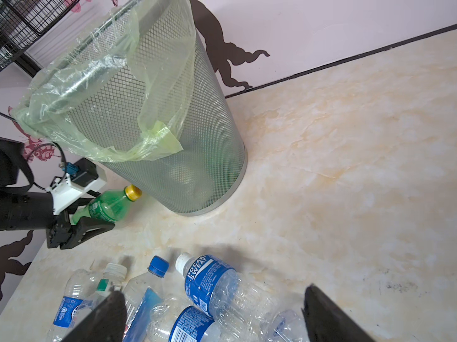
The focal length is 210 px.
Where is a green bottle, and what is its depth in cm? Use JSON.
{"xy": [109, 207], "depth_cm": 40.7}
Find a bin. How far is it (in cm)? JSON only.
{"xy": [186, 145], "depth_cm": 28.6}
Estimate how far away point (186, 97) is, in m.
0.251
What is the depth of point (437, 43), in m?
0.364
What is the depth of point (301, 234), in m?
0.305
